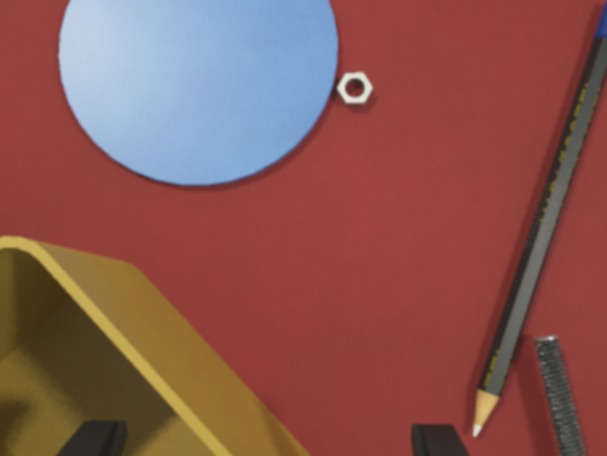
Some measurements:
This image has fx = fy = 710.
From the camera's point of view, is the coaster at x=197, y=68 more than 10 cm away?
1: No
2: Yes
2: Yes
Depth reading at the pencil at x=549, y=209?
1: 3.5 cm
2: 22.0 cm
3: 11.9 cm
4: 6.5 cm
2: 22.0 cm
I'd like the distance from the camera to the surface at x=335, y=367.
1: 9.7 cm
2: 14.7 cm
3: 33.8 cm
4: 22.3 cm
4: 22.3 cm
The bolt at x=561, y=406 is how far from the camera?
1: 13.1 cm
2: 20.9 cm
2: 20.9 cm
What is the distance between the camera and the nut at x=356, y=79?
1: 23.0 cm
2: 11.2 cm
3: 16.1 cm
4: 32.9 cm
1: 23.0 cm
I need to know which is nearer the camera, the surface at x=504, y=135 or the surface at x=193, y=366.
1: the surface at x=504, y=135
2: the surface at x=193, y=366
2: the surface at x=193, y=366
